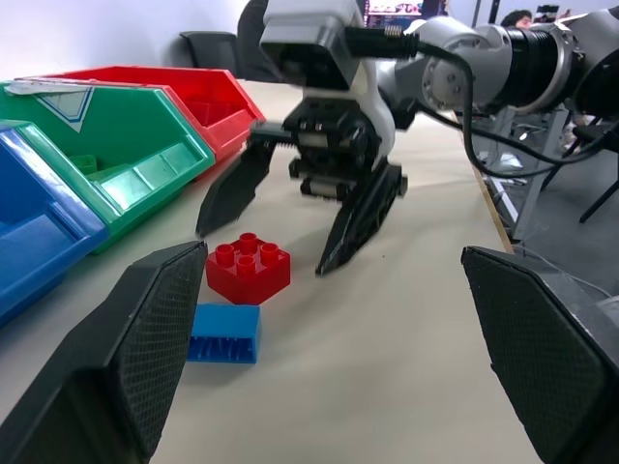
(1) How far should the jaws open to grab the red block at pixel (248, 270)? Round it.
Solution: ~0.04 meters
(2) Work out whether the blue block at pixel (226, 329) or the red block at pixel (248, 270) is the more distant one.
Solution: the red block
